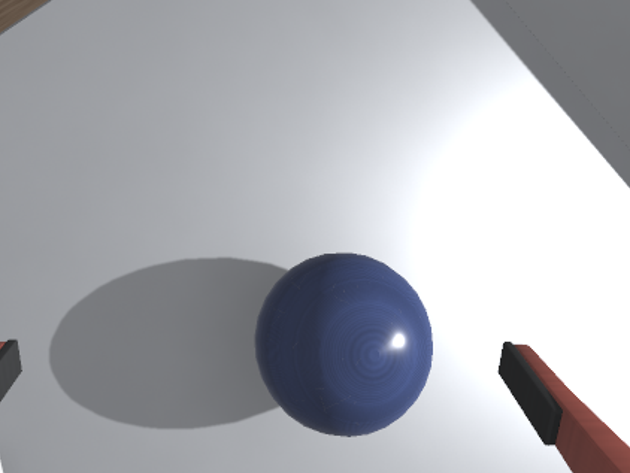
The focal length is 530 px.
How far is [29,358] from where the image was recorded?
0.209 m

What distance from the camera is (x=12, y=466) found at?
207 millimetres

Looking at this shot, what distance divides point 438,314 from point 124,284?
5.56 inches

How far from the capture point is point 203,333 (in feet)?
0.745

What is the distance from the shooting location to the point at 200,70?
0.761 ft

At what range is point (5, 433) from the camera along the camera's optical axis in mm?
206

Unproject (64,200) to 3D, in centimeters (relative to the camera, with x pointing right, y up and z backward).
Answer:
(-10.3, 1.5, -21.5)

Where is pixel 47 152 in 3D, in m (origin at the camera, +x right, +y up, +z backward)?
(-0.111, 0.035, -0.214)

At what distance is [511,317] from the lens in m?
0.265

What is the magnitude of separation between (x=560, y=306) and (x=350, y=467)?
0.128 meters

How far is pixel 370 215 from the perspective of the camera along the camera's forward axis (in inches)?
9.80

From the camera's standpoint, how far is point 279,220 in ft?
0.781

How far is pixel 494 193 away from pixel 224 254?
0.444 feet

